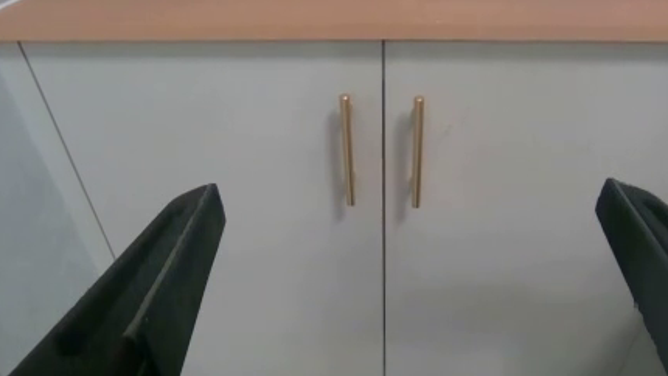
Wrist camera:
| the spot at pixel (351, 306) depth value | 77 centimetres |
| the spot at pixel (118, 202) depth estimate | 70 centimetres |
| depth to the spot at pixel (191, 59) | 57 centimetres |
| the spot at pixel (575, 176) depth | 60 centimetres |
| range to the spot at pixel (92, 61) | 59 centimetres |
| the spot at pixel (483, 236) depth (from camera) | 67 centimetres |
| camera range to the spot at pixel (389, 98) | 57 centimetres |
